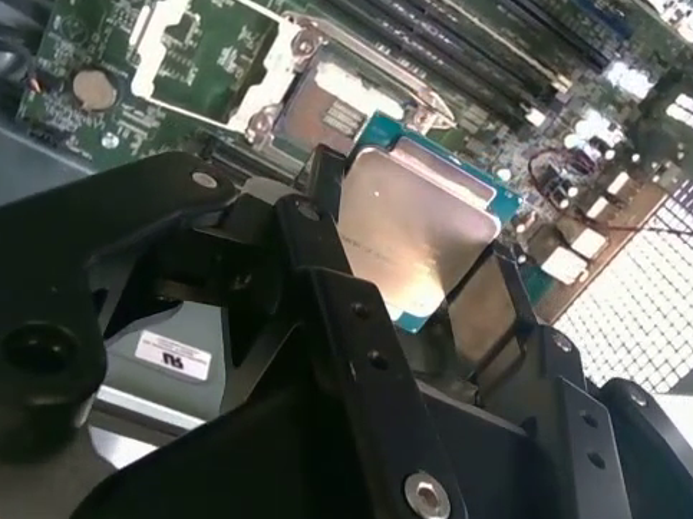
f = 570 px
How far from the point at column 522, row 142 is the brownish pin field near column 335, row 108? ~11 centimetres
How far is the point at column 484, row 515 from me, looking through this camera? It's 7 centimetres away.
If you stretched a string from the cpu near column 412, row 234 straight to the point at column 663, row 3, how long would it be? Close to 16 centimetres.
